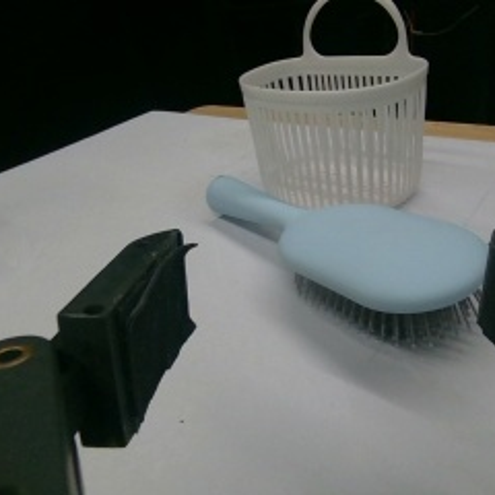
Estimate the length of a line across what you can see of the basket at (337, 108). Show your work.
Real size ≈ 12.0 cm
Opposite edges: (246, 104), (423, 104)
Apparent size = 423 − 246 = 177 px
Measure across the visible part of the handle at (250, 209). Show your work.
Real size ≈ 2.3 cm
Opposite edges: (246, 220), (260, 190)
Apparent size = √((260 − 246)² + (220 − 190)²) = 33 px
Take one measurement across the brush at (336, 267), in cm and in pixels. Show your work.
Real size ≈ 5.7 cm
Opposite edges: (327, 305), (353, 205)
Apparent size = √((353 − 327)² + (305 − 205)²) = 103 px
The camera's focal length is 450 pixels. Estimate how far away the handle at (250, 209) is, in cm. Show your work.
Depth = focal length × real size / apparent size = 450 × 2.3 / 33 = 31.4 cm
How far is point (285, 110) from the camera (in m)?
0.29
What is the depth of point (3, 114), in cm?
75.2
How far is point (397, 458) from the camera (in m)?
0.17
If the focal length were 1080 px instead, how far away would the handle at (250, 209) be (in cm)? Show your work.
Depth = focal length × real size / apparent size = 1080 × 2.3 / 33 = 75.3 cm
